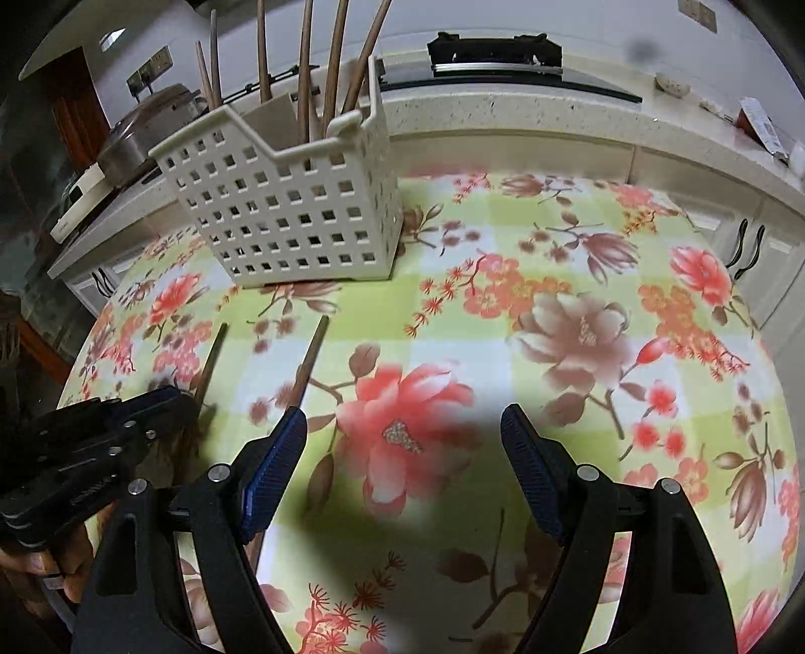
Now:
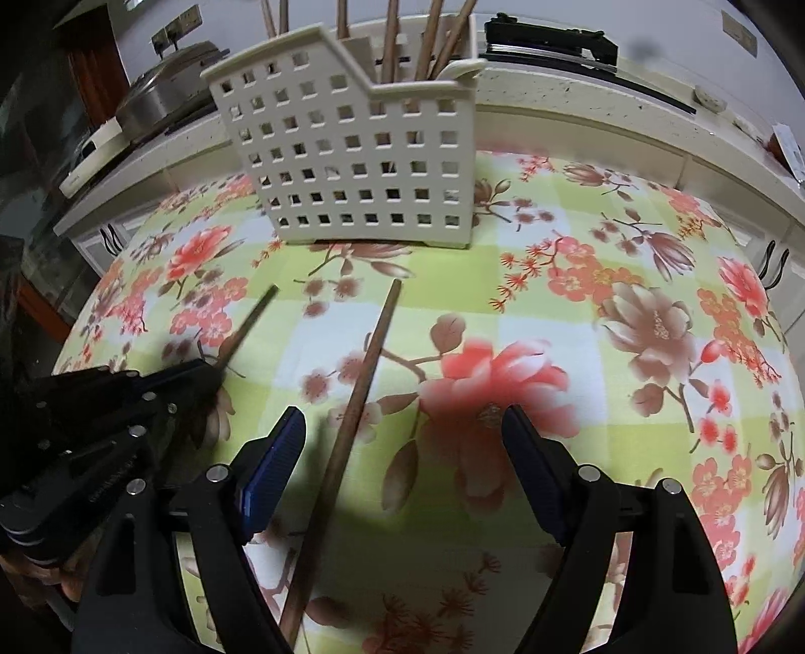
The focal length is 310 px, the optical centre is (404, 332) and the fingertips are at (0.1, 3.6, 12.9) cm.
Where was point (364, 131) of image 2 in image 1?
[278, 191]
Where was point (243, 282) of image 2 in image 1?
[208, 325]
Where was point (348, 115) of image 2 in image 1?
[263, 179]
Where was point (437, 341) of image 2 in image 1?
[354, 368]
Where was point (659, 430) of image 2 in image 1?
[577, 440]
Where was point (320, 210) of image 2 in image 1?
[261, 259]
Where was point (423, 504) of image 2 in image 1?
[338, 508]
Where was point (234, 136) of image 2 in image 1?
[184, 202]
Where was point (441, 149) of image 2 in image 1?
[343, 197]
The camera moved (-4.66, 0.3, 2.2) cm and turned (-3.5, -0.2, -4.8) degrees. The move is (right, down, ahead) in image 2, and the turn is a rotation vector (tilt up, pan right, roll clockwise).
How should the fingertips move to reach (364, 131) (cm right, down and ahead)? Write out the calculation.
In image 1: (278, 191)
Lens distortion: too large to triangulate
Depth ≈ 13.4 cm
Right of the camera ≈ -2.1 cm
Down from the camera ≈ -10.3 cm
From the fingertips = (right, down, depth) - fingertips = (-2.1, -10.3, 13.4) - (0.1, 3.6, 12.9) = (-2.2, -13.9, 0.5) cm
If I closed now, would that point be between the fingertips? no
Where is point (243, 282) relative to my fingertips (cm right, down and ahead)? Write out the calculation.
In image 1: (208, 325)
Lens distortion: too large to triangulate
Depth ≈ 20.6 cm
Right of the camera ≈ -12.0 cm
Down from the camera ≈ -3.7 cm
From the fingertips = (right, down, depth) - fingertips = (-12.0, -3.7, 20.6) - (0.1, 3.6, 12.9) = (-12.1, -7.3, 7.7) cm
If I closed now, would that point be between the fingertips? no
